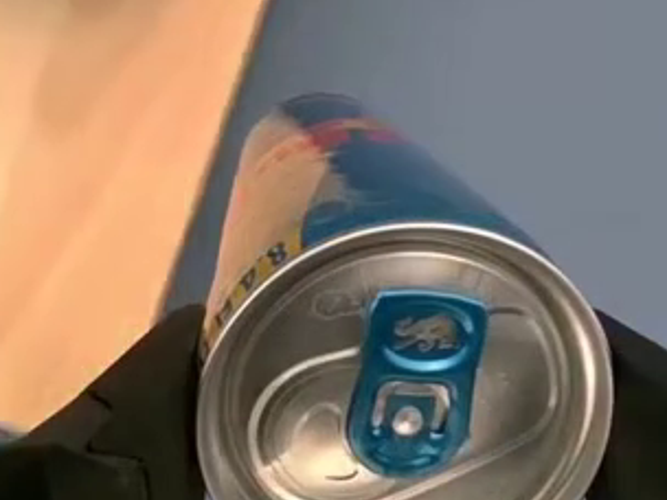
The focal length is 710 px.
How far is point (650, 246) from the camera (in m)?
0.287
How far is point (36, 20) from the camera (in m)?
0.271
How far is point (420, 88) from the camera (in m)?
0.294
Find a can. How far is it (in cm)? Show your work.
Position in the image: (404, 395)
Opposite edges: (210, 319), (610, 399)
Span in pixels = sqrt((610 - 210)^2 + (399 - 319)^2) = 408 px
Actual span: about 4.7 cm
Distance from the camera = focal length * actual span / span in pixels = 710 * 4.7 / 408 = 8.2 cm
